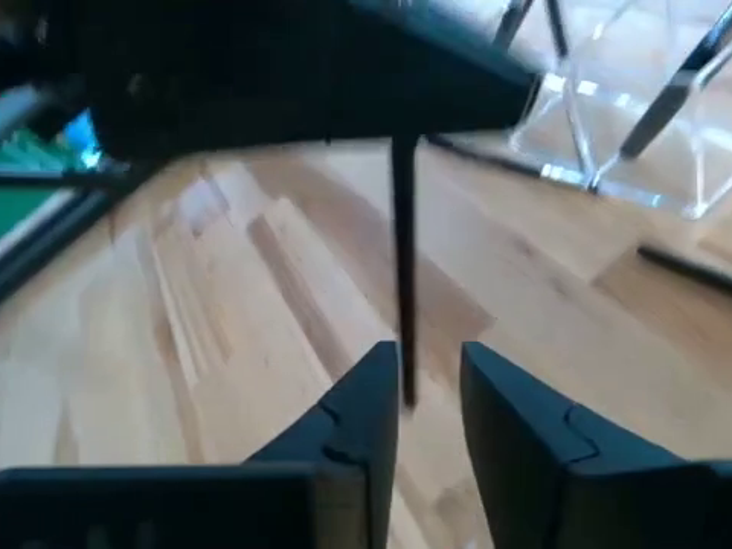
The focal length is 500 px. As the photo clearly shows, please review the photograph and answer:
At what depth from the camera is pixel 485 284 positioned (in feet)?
0.863

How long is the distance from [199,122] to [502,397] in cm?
8.0

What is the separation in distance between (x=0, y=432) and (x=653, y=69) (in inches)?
21.80

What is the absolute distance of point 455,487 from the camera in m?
0.210

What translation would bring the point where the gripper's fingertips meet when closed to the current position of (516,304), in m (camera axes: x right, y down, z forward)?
(0.061, -0.004, 0.138)

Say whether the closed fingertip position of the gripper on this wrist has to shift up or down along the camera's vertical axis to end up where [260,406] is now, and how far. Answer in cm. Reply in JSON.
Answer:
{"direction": "down", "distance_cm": 5.9}

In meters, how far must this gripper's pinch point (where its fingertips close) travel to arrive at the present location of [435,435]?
0.133

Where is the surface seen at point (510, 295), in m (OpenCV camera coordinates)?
(0.075, 0.011, 0.252)

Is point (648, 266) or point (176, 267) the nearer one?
point (648, 266)

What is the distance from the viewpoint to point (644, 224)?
0.236 m

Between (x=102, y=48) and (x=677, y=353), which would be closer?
(x=102, y=48)

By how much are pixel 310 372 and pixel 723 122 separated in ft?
0.854

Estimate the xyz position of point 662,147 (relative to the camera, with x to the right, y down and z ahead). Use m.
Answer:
(0.159, -0.068, 0.257)

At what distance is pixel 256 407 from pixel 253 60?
0.769ft

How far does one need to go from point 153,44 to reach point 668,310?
0.213 meters

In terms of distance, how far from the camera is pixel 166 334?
381 mm

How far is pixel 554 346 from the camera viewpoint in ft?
0.734

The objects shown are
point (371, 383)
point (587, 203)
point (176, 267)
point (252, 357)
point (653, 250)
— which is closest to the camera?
point (371, 383)

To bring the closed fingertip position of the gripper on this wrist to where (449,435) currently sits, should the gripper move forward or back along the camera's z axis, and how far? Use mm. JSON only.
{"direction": "forward", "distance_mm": 116}

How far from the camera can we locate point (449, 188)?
1.052 ft

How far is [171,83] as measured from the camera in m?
0.099

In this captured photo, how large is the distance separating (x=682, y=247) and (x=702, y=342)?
0.049m

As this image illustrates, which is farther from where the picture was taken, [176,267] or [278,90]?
[176,267]

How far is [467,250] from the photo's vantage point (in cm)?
28.3

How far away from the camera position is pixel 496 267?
26.6 cm

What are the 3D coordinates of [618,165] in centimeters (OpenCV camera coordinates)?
(13.9, -6.0, 26.4)

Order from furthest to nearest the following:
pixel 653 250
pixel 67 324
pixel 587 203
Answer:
pixel 67 324 > pixel 587 203 > pixel 653 250
